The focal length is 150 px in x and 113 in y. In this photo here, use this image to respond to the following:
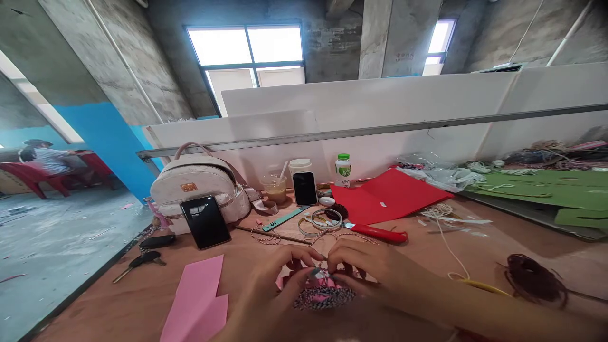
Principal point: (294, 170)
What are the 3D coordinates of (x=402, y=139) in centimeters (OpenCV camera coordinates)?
(51.0, -19.6, 71.0)

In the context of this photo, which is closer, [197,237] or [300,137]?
[197,237]

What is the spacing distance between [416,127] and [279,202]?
2.215 feet

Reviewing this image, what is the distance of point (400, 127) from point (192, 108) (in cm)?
390.7

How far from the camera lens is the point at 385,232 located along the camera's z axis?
36.1cm

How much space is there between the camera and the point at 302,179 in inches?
33.91

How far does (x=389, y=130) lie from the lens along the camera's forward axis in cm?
59.6

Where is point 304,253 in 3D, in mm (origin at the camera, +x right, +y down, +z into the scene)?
(13, 143, 196)

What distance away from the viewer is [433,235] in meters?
0.368

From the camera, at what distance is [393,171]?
624mm

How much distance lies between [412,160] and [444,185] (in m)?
0.190

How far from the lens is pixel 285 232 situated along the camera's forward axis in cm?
41.0

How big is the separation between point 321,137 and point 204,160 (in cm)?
38.8

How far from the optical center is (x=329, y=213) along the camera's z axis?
1.513 ft

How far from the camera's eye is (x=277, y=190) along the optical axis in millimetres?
526

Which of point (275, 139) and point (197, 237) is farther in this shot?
point (275, 139)

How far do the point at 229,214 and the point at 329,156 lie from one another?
0.470m

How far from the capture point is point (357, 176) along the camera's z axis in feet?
2.313

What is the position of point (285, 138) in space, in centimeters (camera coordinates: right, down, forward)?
(-3.1, -15.0, 52.9)

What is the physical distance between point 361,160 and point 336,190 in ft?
0.816
